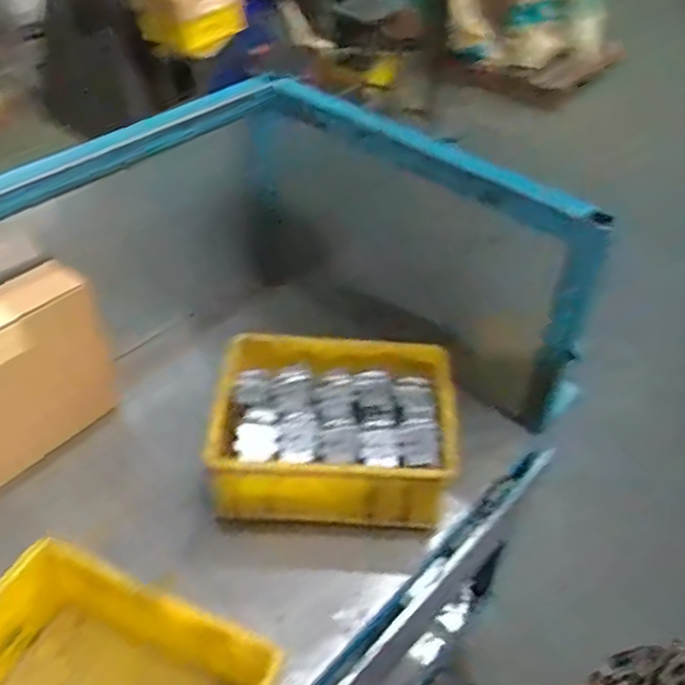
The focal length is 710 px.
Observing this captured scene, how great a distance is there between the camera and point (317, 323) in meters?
1.279

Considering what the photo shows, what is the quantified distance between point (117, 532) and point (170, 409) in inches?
9.30

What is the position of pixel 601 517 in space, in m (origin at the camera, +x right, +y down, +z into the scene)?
(0.646, 0.437, 1.767)

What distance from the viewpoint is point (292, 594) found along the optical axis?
0.953 meters

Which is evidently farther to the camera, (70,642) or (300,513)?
(300,513)

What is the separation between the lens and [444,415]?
1006 millimetres

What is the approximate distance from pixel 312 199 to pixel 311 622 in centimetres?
63.6

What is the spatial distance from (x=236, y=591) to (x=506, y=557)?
94.6 centimetres

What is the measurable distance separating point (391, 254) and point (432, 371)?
0.205 metres

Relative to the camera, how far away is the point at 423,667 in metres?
1.389

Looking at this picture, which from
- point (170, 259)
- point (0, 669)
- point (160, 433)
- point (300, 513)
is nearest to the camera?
point (0, 669)

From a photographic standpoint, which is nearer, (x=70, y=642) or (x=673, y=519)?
(x=70, y=642)

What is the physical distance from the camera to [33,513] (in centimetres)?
96.0

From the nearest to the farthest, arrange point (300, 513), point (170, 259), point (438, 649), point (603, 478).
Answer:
point (300, 513)
point (170, 259)
point (438, 649)
point (603, 478)

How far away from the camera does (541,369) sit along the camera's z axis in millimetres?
1255

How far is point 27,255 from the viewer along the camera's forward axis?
849 millimetres

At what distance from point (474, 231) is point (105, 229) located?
0.654 m

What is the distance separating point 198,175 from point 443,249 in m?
0.435

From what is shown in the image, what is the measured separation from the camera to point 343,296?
1.222 m

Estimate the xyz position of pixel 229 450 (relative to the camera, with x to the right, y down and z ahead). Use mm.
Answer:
(-148, 140, 922)

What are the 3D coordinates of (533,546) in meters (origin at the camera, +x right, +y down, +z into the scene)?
(0.468, 0.501, 1.740)

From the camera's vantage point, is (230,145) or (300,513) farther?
(230,145)

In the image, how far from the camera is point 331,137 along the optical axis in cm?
106.2
